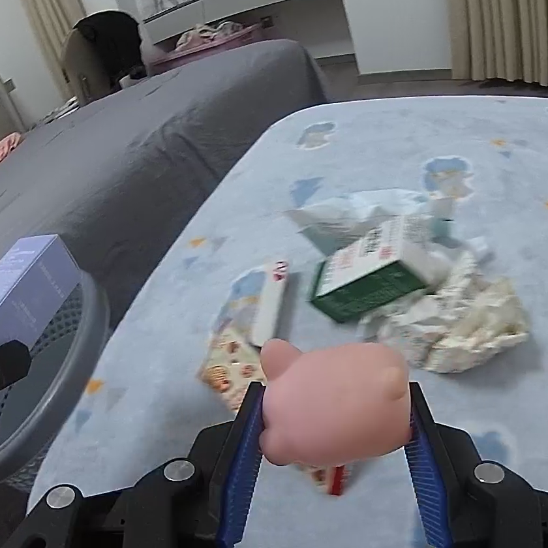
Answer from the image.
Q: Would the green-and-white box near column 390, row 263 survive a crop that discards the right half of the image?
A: no
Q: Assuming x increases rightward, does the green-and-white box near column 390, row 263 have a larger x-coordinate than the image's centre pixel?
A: yes
